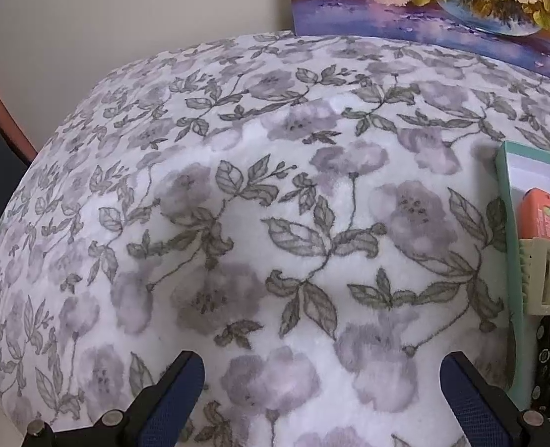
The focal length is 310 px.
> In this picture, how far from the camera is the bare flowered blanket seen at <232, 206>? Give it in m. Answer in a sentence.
The bare flowered blanket seen at <232, 206> lies at roughly 0.268 m from the camera.
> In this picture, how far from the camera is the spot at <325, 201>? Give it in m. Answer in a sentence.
The spot at <325, 201> lies at roughly 0.248 m from the camera.
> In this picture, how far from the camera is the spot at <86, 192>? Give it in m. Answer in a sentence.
The spot at <86, 192> lies at roughly 0.349 m from the camera.
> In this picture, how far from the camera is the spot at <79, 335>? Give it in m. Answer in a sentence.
The spot at <79, 335> lies at roughly 0.236 m from the camera.
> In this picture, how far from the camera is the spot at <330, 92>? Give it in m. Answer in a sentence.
The spot at <330, 92> lies at roughly 0.333 m from the camera.
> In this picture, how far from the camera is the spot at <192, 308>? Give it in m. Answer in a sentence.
The spot at <192, 308> lies at roughly 0.223 m from the camera.
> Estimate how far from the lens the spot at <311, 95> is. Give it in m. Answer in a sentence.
The camera is separated from the spot at <311, 95> by 0.336 m.
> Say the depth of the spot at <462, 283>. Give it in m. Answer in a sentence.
From where the picture was taken, the spot at <462, 283> is about 0.184 m away.
